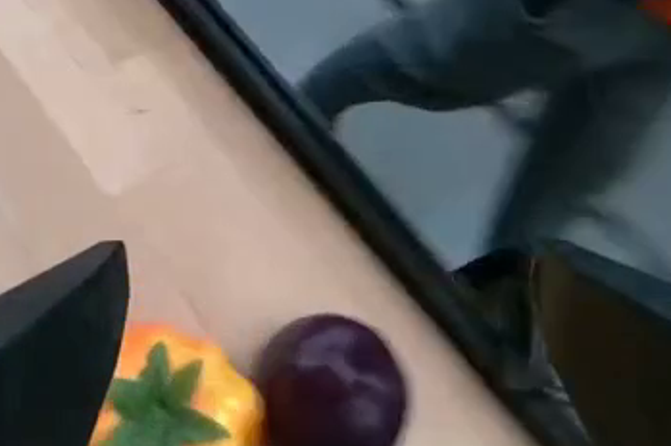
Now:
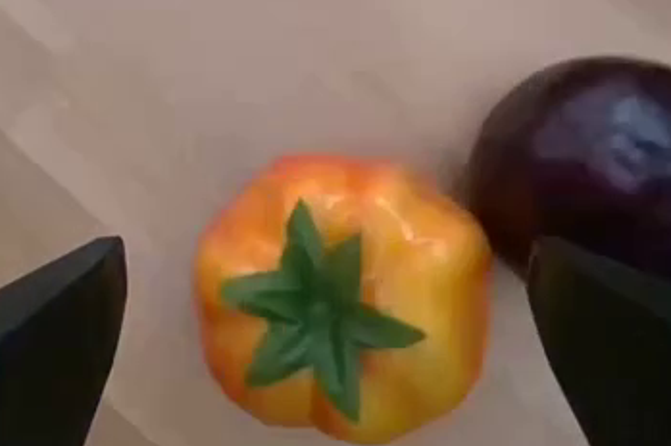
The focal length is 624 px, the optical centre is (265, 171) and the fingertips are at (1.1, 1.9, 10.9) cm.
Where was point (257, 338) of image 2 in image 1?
[111, 428]
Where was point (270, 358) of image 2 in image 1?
[114, 445]
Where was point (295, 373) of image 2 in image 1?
out of view
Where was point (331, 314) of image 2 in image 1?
[165, 421]
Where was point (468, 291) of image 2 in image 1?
[249, 434]
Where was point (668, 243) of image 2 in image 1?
[362, 436]
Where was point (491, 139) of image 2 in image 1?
[271, 353]
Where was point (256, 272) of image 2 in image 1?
[123, 378]
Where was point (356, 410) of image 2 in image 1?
out of view
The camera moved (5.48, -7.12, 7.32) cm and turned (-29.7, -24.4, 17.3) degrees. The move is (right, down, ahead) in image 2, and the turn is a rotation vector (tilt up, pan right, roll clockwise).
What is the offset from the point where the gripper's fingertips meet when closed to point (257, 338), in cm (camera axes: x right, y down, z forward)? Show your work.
Same point in image 1: (111, 428)
Lens distortion: small
Without the rotation = (111, 428) rotated by (29.7, 24.4, -17.3) degrees = (414, 83)
Shift in y = 83 − 338 = -255 px
Pixels from centre = 83 − 171 = -88 px
Depth = (focal length × move down − pixels from centre × move ahead) / shift = (624 × (-7.12) − (-88) × 7.32) / (-255) = (-4442.88 − (-644.16)) / (-255) = -3798.72 / (-255) = 14.9 cm
Right of the camera = (x − centre x) × depth / focal length = (257 − 265) × 14.9 / 624 = -0.2 cm
Down from the camera = (y − centre y) × depth / focal length = (338 − 171) × 14.9 / 624 = 4.0 cm
From the fingertips = (right, down, depth) − fingertips = (-0.2, 4.0, 14.9) − (1.1, 1.9, 10.9) = (-1.3, 2.1, 4.0) cm
Between the fingers? no
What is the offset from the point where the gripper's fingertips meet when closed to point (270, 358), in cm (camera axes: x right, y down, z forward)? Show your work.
Same point in image 1: (114, 445)
Lens distortion: small
Without the rotation = (114, 445) rotated by (29.7, 24.4, -17.3) degrees = (422, 96)
Shift in y = 96 − 358 = -262 px
Pixels from centre = 96 − 171 = -75 px
Depth = (focal length × move down − pixels from centre × move ahead) / shift = (624 × (-7.12) − (-75) × 7.32) / (-262) = (-4442.88 − (-549)) / (-262) = -3893.88 / (-262) = 14.9 cm
Right of the camera = (x − centre x) × depth / focal length = (270 − 265) × 14.9 / 624 = 0.1 cm
Down from the camera = (y − centre y) × depth / focal length = (358 − 171) × 14.9 / 624 = 4.5 cm
From the fingertips = (right, down, depth) − fingertips = (0.1, 4.5, 14.9) − (1.1, 1.9, 10.9) = (-1.0, 2.6, 4.0) cm
Between the fingers? no
